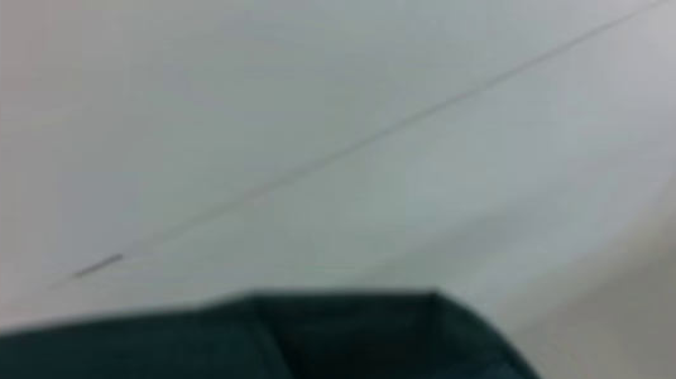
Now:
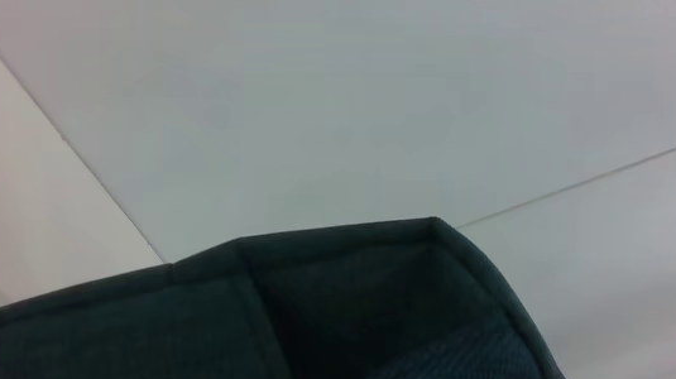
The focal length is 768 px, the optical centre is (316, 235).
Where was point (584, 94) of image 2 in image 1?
[310, 79]
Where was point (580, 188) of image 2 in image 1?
[329, 162]
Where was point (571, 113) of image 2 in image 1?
[302, 97]
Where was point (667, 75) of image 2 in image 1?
[384, 56]
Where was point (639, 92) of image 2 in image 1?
[362, 74]
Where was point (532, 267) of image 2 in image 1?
[302, 235]
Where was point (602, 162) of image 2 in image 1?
[343, 137]
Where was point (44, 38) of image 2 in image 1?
out of view
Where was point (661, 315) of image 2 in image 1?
[432, 260]
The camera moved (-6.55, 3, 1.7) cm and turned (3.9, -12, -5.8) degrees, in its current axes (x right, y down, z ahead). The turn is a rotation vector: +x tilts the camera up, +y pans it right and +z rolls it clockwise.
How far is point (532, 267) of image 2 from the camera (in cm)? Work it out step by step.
In image 1: (302, 235)
Lens distortion: small
Without the rotation = (302, 235) rotated by (-3.9, 12, 5.8) degrees = (462, 295)
Disparity in x = 462 − 532 = -70 px
Pixels from centre = 462 − 316 = 146 px
Depth = (focal length × move right − pixels from centre × move ahead) / disparity = (768 × (-6.55) − 146 × 1.7) / (-70) = (-5030.4 − 248.2) / (-70) = -5278.6 / (-70) = 75.4 cm
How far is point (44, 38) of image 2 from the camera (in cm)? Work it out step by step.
In image 1: out of view, so can't triangulate
Depth ≈ 41.2 cm
